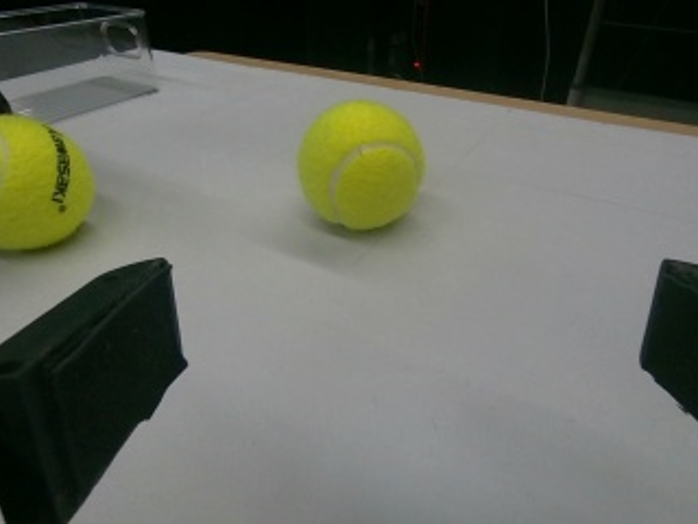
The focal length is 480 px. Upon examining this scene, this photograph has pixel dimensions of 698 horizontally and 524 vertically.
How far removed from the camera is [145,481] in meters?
0.15

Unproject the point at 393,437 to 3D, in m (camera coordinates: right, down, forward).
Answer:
(0.015, 0.059, 0.159)

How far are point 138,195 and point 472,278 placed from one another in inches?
8.30

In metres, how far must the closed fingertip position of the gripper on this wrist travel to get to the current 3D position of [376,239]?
0.15

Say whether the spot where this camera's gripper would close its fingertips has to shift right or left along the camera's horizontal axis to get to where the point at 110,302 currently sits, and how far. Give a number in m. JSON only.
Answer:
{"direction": "left", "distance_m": 0.049}

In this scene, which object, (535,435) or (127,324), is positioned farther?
(535,435)

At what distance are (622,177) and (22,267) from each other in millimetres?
360

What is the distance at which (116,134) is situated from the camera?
38.9 cm

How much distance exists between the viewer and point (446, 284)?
0.735 feet

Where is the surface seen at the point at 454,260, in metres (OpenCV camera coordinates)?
(0.054, -0.001, 0.240)

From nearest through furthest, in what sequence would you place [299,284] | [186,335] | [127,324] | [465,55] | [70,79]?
[127,324] < [186,335] < [299,284] < [70,79] < [465,55]

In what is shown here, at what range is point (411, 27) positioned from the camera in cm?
182.2

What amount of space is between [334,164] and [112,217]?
0.14 meters

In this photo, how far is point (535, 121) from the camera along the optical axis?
400mm

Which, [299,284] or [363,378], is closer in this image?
[363,378]

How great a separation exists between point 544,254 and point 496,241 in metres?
0.03

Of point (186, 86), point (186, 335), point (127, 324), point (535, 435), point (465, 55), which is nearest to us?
point (127, 324)

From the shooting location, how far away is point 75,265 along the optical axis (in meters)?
0.24

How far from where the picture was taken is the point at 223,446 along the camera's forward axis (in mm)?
158

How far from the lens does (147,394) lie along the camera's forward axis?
7.8cm

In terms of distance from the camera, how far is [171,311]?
85mm

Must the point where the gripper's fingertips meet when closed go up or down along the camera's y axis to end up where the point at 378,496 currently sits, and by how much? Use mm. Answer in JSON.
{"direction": "down", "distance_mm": 65}

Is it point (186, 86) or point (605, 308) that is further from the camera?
point (186, 86)

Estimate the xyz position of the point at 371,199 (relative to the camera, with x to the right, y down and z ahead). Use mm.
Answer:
(12, -30, 232)

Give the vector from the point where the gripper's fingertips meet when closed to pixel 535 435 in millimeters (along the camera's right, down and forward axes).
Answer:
(50, 53, 46)

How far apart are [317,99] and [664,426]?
38.9 centimetres

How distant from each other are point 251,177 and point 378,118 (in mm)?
122
